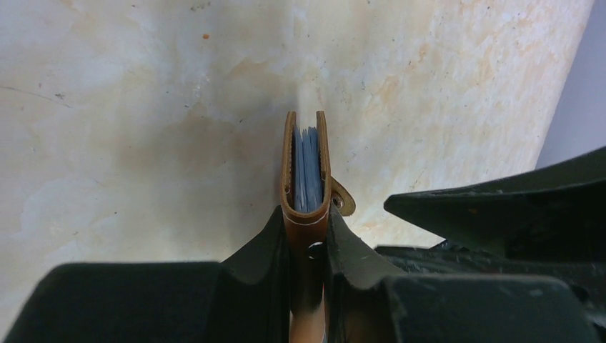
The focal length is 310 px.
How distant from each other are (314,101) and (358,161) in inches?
2.56

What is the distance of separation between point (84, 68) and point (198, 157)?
55 millimetres

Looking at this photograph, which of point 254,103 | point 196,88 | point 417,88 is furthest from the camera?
point 417,88

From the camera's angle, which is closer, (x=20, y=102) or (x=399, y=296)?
(x=399, y=296)

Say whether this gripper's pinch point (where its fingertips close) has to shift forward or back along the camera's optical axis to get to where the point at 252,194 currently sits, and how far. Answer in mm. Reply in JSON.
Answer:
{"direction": "forward", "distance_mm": 23}

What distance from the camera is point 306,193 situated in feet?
0.378

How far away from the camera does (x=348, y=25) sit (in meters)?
0.180

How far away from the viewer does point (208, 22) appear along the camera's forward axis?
0.423 feet

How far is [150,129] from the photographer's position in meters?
0.127

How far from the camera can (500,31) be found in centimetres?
32.0

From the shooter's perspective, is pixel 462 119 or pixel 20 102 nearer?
pixel 20 102

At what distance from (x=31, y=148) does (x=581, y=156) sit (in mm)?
222

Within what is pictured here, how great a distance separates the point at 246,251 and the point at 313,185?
3.9 cm

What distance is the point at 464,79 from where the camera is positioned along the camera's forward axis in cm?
29.8

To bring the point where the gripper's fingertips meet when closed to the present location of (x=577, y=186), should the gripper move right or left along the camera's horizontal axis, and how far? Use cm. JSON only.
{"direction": "right", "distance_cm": 11.2}

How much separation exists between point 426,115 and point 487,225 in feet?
0.452

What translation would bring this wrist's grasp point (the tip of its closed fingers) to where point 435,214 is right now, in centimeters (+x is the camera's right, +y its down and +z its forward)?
(6.9, 0.4, 1.7)

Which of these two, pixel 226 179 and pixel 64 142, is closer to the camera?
pixel 64 142

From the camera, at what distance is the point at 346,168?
0.722 ft

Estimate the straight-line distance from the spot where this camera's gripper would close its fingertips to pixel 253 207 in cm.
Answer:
4.1

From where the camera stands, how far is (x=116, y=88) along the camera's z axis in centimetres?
11.5

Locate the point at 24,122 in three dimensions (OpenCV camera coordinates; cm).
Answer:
(-9.4, -1.6, 10.1)

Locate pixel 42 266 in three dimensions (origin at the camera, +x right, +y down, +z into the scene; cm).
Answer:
(-10.1, 3.6, 11.7)

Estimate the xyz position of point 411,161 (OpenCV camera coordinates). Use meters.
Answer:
(0.093, -0.009, 0.277)

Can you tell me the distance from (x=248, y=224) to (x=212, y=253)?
24 mm

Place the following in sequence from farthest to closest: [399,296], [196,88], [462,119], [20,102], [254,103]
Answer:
[462,119], [254,103], [196,88], [20,102], [399,296]

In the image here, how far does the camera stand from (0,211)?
10.4cm
